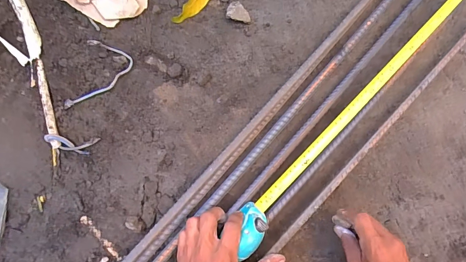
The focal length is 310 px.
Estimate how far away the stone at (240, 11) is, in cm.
49.3
